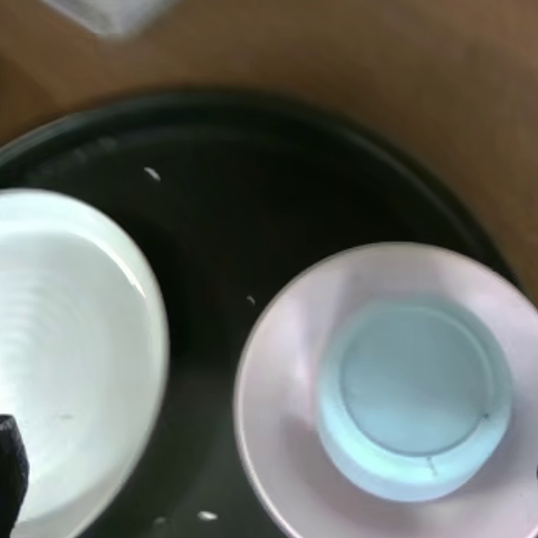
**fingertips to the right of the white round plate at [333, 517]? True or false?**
False

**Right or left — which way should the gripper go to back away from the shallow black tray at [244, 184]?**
Right

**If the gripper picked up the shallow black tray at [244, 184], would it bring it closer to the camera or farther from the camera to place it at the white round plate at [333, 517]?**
Closer

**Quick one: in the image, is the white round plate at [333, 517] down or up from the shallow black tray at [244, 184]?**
Down

